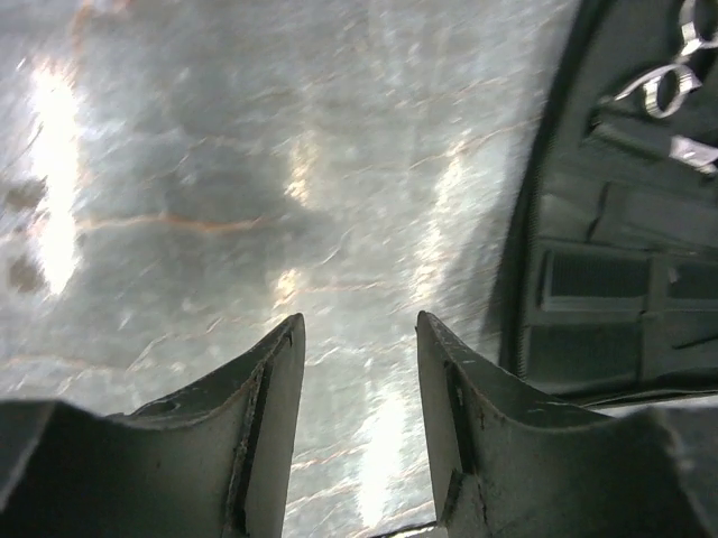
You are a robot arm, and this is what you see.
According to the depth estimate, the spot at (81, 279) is 14.4 cm from the camera.
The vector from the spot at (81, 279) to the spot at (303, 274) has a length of 7.6 cm.
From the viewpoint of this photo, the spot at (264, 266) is 16.8 cm away.
